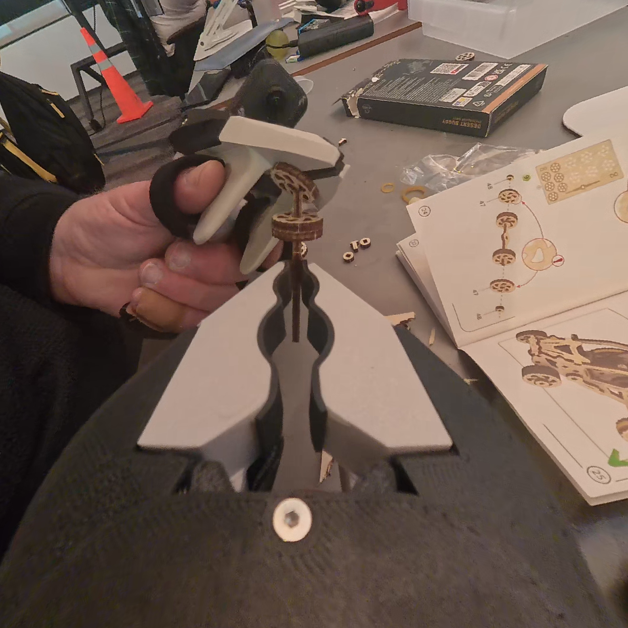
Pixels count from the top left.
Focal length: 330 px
Pixel (286, 439) to the grey tabletop near (379, 167), how far, in cm? Number only.

26.7

How far away does the grey tabletop near (379, 167) sit from the point where this was shot, in cm? Number only.

32.0

How far is pixel (135, 431) from me, looking through this camera, in cm? Number only.

6.5

If I'm looking through this camera, how far away is pixel (507, 150), in cm? Number only.

27.2

